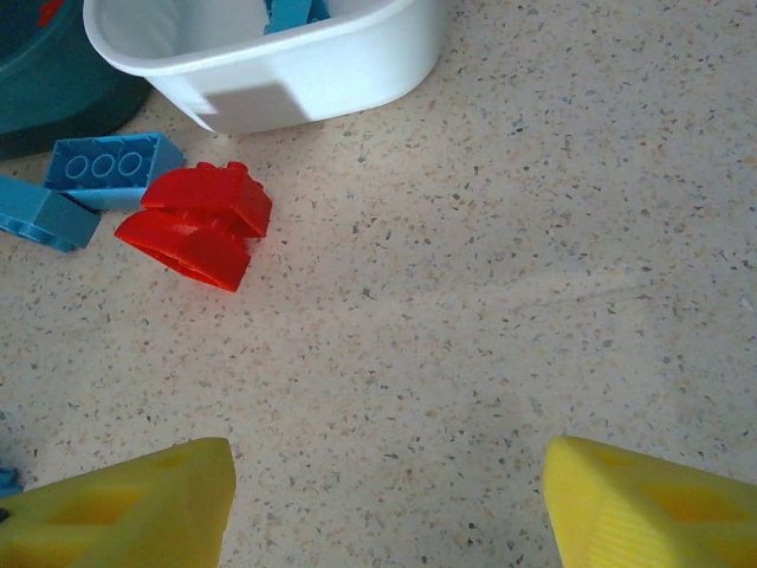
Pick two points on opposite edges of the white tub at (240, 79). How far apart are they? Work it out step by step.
Real size ≈ 13.6 cm
Edges: (115, 66), (432, 66)
Apparent size = 432 - 115 = 317 px
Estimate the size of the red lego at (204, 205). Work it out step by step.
Real size ≈ 5.3 cm
Edges: (171, 268), (225, 168)
Apparent size = √((225 - 171)² + (268 - 168)²) = 114 px
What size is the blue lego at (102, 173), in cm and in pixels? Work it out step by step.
Real size ≈ 6.7 cm
Edges: (47, 178), (175, 168)
Apparent size = √((175 - 47)² + (178 - 168)²) = 128 px
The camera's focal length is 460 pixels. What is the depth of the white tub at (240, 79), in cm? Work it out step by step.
Distance from the camera = focal length × real size / apparent size = 460 × 13.6 / 317 = 19.7 cm
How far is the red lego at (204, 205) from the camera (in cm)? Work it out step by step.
Distance from the camera = focal length × real size / apparent size = 460 × 5.3 / 114 = 21.4 cm
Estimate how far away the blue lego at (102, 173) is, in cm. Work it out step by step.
Distance from the camera = focal length × real size / apparent size = 460 × 6.7 / 128 = 24.1 cm
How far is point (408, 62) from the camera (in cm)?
20.0
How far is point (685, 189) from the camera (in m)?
0.188
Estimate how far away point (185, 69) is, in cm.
18.0
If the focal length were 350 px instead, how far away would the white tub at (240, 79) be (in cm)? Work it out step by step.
Distance from the camera = focal length × real size / apparent size = 350 × 13.6 / 317 = 15.0 cm
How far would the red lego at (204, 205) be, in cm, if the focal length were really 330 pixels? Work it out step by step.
Distance from the camera = focal length × real size / apparent size = 330 × 5.3 / 114 = 15.3 cm
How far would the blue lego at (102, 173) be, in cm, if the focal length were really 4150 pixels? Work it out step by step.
Distance from the camera = focal length × real size / apparent size = 4150 × 6.7 / 128 = 217.2 cm
